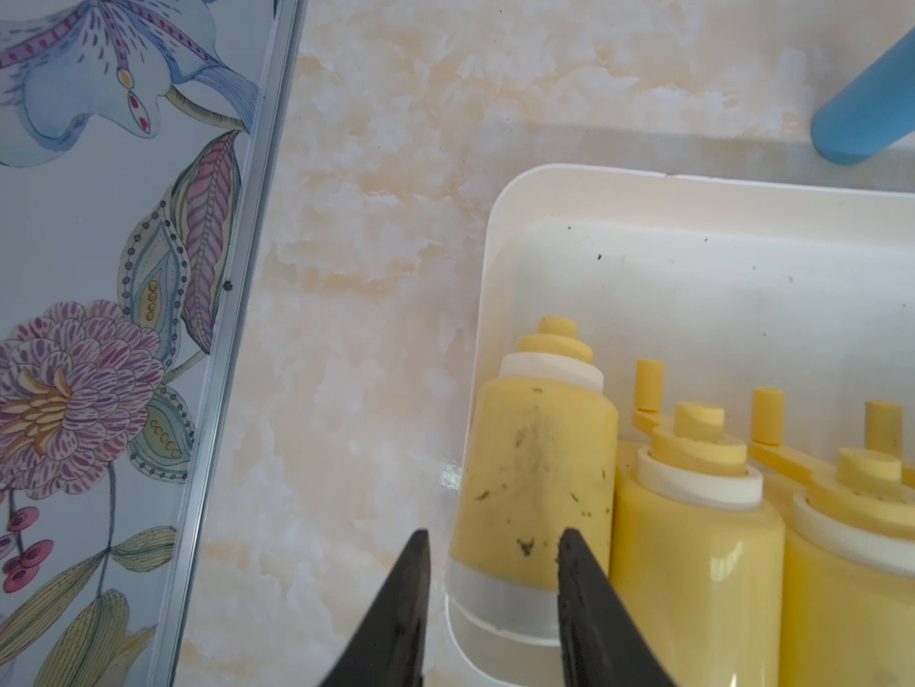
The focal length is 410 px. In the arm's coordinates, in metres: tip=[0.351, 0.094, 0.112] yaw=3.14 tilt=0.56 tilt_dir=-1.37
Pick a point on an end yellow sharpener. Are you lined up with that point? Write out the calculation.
End yellow sharpener: pixel (535, 460)
Going straight down, the gripper lands at: (506, 524)
Gap right in the image: about 0.008 m
Gap up in the image: about 0.016 m
Image right, in the arm's axes = (cos(yaw), sin(yaw)) = (cos(3.14), sin(3.14)) = (-1.000, 0.002)
Image up, in the arm's axes = (-sin(yaw), cos(yaw)) = (-0.002, -1.000)
Move = gap right * image right + gap up * image up = 0.008 * (-1.000, 0.002) + 0.016 * (-0.002, -1.000) = (-0.008, -0.016) m
New position = tip + move = (0.351, 0.094) + (-0.008, -0.016) = (0.343, 0.078) m
Distance to move = sqrt((-0.008)^2 + (-0.016)^2) = 0.018 m
Lined up (within 0.02 m)? 0.018 < 0.02, so yes
